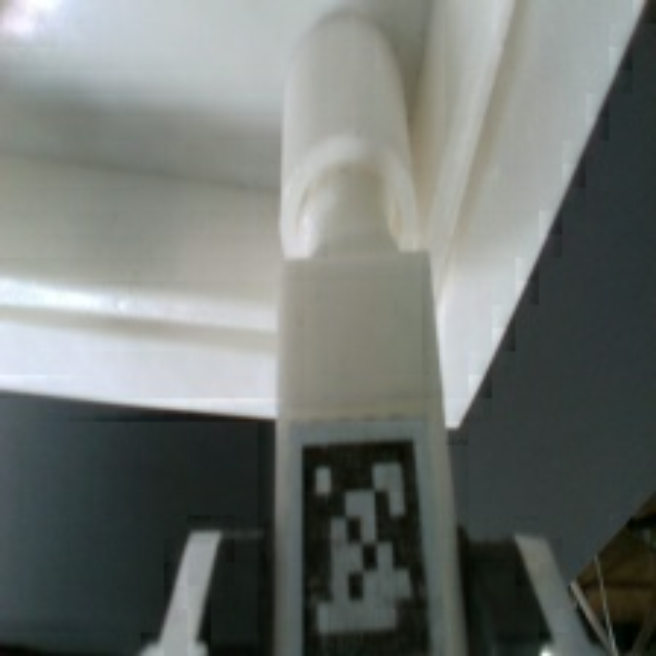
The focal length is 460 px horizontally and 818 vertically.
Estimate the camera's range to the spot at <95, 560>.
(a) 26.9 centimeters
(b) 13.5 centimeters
(a)
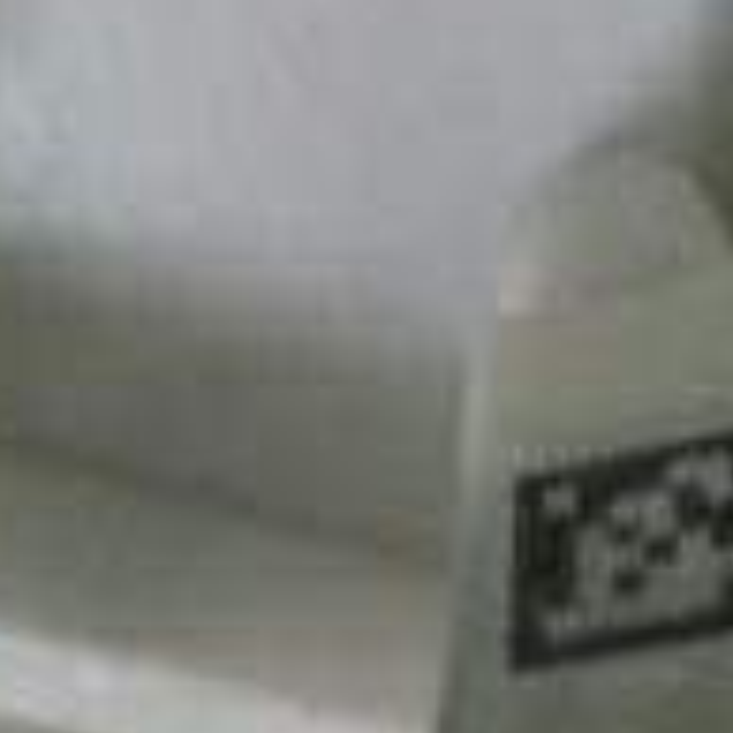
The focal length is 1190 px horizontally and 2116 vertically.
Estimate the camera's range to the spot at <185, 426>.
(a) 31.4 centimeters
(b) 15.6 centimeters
(b)
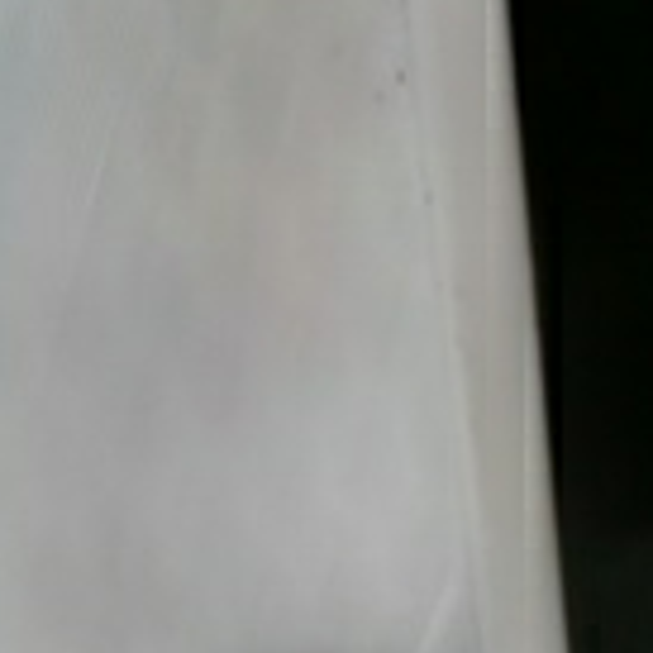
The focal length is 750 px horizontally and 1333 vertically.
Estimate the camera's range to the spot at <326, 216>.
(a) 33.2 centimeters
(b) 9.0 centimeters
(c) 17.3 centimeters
(b)
